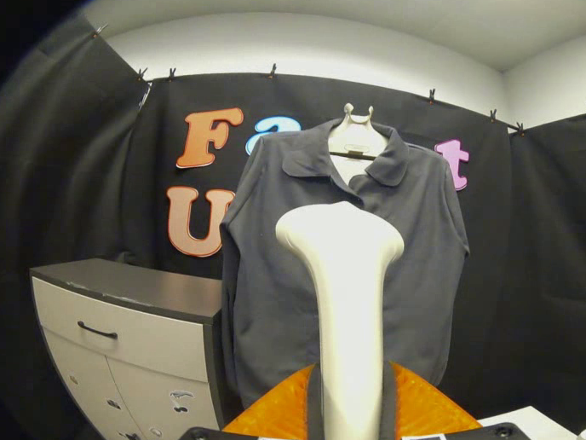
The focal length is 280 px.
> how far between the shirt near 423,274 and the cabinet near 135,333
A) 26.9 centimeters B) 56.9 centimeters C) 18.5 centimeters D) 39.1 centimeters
B
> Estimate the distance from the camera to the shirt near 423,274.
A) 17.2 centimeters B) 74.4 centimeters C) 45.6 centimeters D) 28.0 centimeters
C
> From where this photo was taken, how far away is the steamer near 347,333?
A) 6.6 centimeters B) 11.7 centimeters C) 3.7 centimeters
B
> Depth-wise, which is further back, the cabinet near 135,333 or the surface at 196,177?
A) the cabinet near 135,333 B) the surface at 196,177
B
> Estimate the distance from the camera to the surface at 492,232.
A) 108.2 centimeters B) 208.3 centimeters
A
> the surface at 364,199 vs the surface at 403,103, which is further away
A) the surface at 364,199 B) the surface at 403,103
B
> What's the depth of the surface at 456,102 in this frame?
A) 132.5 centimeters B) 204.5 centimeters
A
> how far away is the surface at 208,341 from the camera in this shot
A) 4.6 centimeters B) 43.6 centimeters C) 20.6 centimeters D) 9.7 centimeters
B
